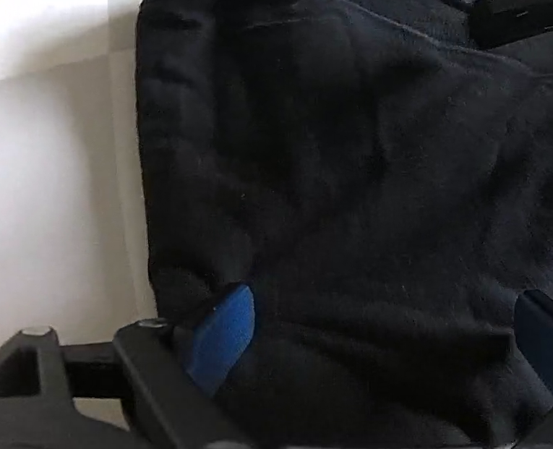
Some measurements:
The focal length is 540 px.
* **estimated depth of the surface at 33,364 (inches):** 3.7
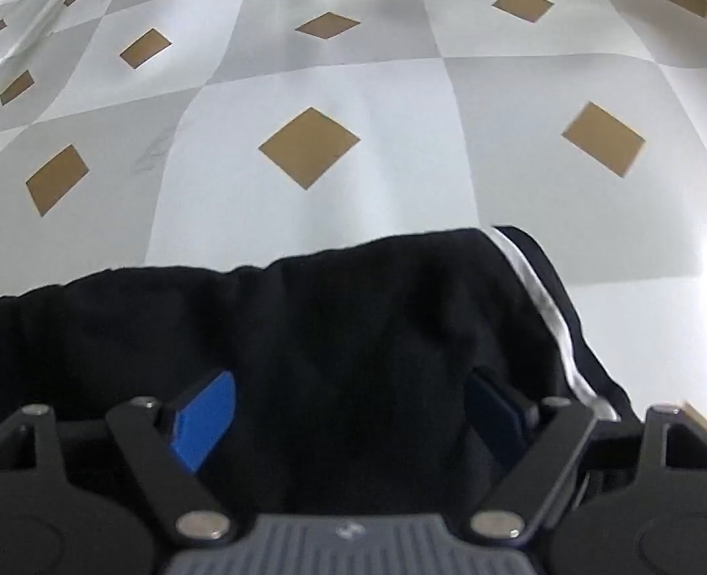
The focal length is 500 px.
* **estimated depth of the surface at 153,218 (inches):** 10.1
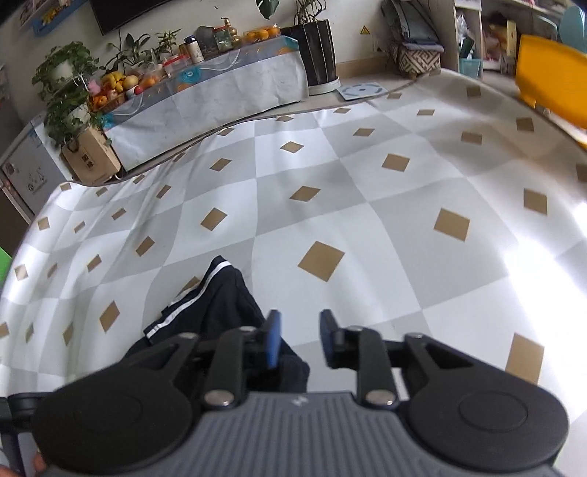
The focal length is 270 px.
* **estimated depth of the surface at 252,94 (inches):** 52.2
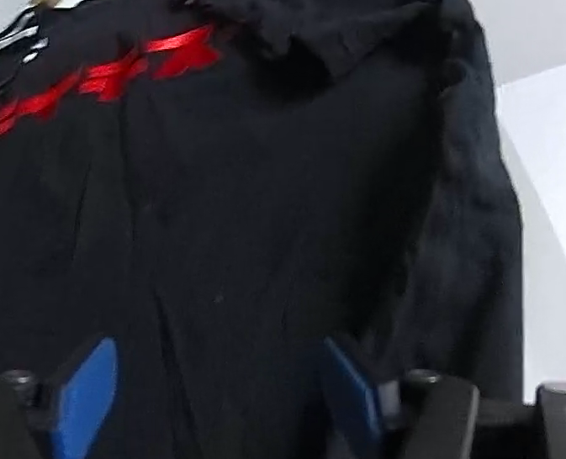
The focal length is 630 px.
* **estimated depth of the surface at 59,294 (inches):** 11.0
